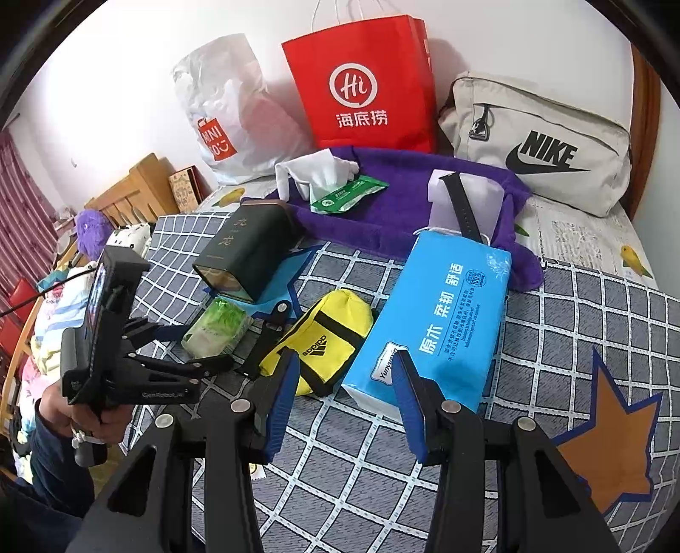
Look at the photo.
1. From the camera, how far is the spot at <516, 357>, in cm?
Around 18.8 cm.
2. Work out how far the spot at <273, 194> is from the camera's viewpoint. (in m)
Maybe 0.377 m.
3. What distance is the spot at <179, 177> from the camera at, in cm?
Roughly 75.6 cm.
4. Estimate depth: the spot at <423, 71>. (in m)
Depth: 0.296 m.
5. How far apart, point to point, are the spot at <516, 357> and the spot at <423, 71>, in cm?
It comes to 42.1 cm.
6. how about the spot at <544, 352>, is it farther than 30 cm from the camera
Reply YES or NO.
NO.
